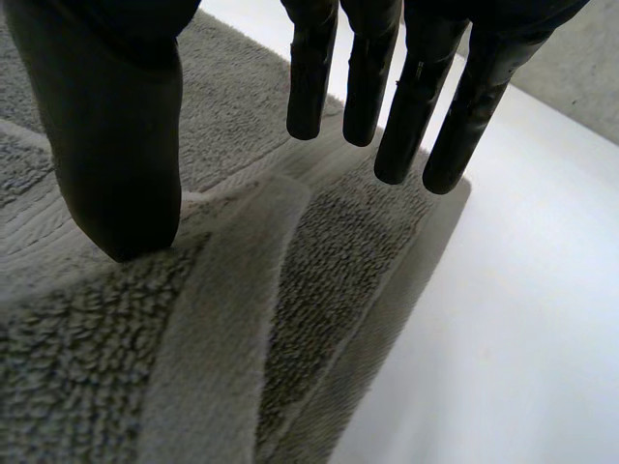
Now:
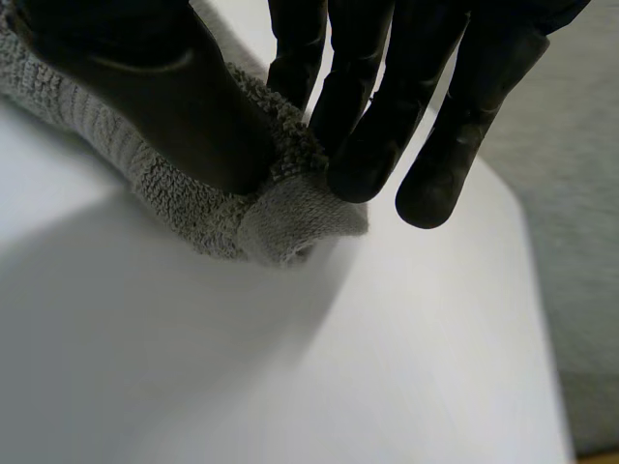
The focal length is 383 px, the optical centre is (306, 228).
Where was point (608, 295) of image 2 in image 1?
out of view
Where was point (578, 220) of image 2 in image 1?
out of view
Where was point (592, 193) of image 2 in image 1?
out of view
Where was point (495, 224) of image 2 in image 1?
out of view
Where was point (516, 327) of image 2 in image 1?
out of view
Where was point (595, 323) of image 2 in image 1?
out of view
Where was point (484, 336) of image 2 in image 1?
out of view
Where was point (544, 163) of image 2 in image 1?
out of view
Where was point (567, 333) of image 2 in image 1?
out of view
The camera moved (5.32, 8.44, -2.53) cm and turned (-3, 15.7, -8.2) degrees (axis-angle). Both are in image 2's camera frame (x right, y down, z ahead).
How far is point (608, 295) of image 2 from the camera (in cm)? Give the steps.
Same point in image 1: out of view, so can't triangulate
Estimated depth ≈ 63.0 cm
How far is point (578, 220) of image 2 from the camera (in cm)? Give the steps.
Same point in image 1: out of view, so can't triangulate
Estimated depth ≈ 59.5 cm
